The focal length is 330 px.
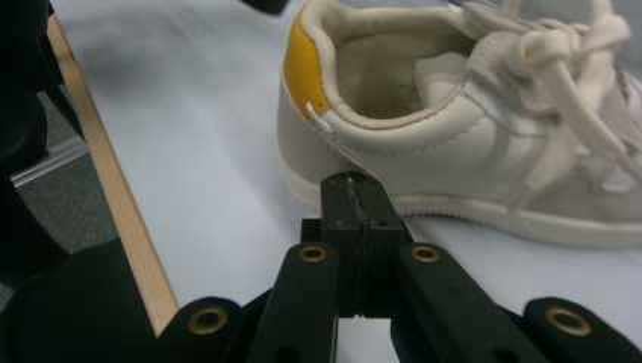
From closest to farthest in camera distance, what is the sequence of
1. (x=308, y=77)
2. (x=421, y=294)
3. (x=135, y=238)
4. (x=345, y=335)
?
(x=421, y=294)
(x=308, y=77)
(x=345, y=335)
(x=135, y=238)

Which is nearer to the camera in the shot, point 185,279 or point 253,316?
point 253,316

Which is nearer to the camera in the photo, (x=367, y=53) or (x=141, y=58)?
(x=367, y=53)

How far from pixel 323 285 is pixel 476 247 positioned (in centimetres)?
9.2

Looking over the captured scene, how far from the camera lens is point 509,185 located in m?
0.10

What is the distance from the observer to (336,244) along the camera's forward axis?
0.248ft

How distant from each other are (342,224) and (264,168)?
88 mm

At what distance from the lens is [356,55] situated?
125mm

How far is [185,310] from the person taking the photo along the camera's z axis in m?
0.06

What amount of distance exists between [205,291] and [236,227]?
2.8cm

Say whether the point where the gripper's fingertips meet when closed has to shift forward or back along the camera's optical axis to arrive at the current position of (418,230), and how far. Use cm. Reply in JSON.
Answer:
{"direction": "forward", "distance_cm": 2.2}

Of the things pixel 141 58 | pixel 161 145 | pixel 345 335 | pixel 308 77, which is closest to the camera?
pixel 308 77

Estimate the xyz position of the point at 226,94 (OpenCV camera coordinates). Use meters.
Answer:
(-0.053, -0.049, 0.186)

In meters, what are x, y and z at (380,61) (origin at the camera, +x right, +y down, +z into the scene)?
(0.024, -0.047, 0.129)

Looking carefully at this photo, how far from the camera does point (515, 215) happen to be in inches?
4.57

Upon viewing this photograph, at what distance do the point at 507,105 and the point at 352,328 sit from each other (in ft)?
0.29

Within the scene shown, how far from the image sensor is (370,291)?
78 millimetres

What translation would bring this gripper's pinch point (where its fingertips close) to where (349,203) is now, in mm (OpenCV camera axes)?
(-2, -1, -29)

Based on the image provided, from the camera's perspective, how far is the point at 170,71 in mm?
200

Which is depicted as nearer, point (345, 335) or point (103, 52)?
point (345, 335)

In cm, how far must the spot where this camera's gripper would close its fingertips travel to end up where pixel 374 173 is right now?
2.4

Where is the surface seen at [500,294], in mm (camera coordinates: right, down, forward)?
(66, 41, 120)

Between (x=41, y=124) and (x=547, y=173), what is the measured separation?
335mm

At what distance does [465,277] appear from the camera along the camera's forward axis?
0.06 metres

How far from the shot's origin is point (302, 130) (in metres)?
0.10

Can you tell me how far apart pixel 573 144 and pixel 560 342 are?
0.196ft

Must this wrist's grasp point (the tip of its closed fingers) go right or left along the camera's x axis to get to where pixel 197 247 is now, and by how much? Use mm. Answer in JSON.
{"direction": "left", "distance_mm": 60}
